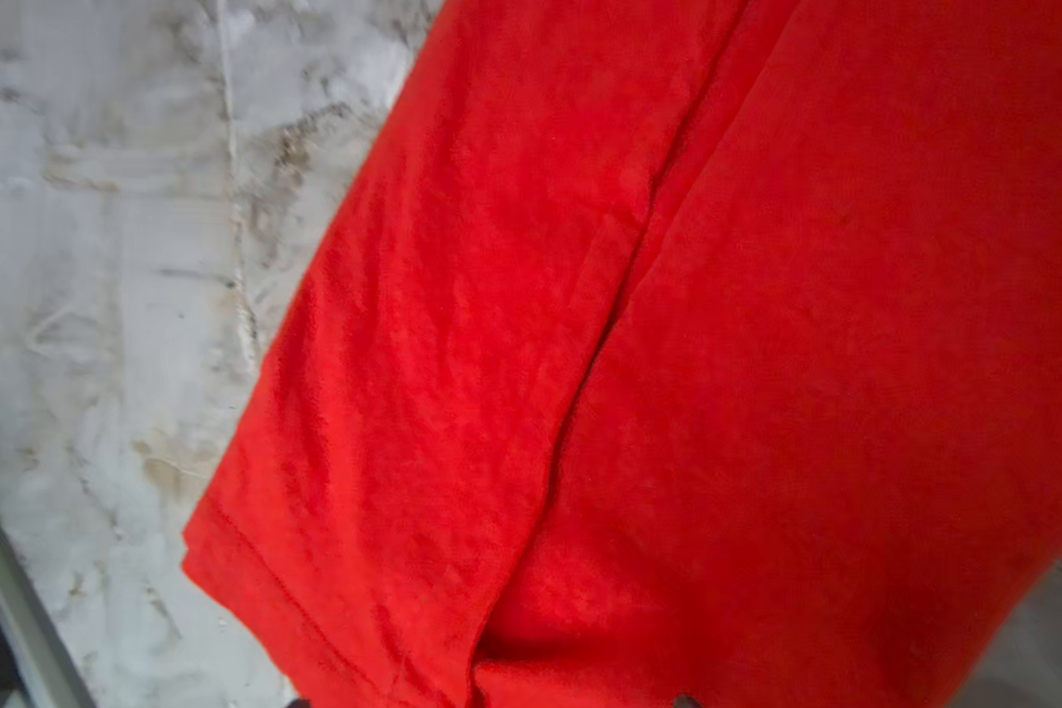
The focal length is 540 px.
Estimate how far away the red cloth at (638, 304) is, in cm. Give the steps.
Actual size ≈ 22.8 cm
Endpoints: (373, 147), (1058, 554)
Size in pixels = √((1058 - 373)² + (554 - 147)²) = 797 px
Depth = focal length × actual size / size in pixels = 540 × 22.8 / 797 = 15.4 cm
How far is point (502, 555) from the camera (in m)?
0.168
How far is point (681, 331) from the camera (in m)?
0.160
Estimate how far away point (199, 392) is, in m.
0.243
